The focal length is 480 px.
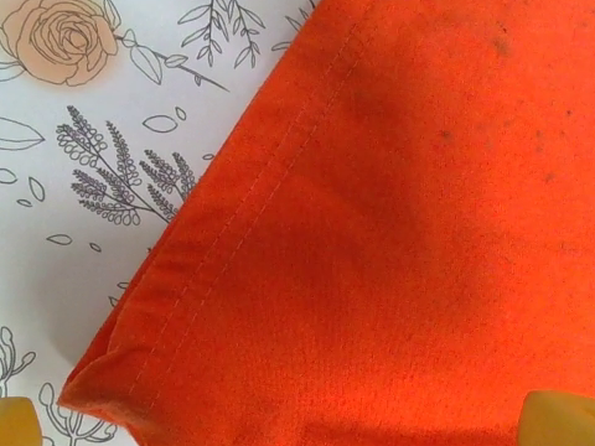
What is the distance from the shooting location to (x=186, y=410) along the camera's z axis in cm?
11.9

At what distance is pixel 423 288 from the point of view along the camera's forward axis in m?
0.143

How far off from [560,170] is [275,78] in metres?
0.097

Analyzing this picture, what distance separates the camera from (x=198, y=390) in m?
0.121

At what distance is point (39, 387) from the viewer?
0.117 metres

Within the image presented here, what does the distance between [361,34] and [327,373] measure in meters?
0.099

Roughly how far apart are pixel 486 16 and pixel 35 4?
5.25 inches

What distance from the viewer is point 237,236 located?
0.131 metres

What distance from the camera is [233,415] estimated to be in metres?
0.123

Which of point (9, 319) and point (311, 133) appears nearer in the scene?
point (9, 319)

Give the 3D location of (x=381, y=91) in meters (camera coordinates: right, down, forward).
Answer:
(0.025, -0.039, 0.146)

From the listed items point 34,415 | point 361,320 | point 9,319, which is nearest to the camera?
point 34,415

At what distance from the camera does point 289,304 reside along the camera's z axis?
13.2cm

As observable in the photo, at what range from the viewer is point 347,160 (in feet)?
0.464

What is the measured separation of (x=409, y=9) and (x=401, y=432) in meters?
0.126

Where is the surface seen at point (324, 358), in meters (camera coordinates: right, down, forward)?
(0.007, 0.037, 0.132)

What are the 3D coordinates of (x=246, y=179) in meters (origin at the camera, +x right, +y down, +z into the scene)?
(-0.014, -0.012, 0.133)

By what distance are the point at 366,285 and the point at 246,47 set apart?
76 millimetres

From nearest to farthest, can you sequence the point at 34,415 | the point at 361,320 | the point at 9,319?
the point at 34,415 < the point at 9,319 < the point at 361,320

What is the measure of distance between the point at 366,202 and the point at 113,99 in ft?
0.248

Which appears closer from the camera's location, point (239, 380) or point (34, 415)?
point (34, 415)

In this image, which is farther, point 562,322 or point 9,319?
point 562,322

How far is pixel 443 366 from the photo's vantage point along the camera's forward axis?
141 millimetres
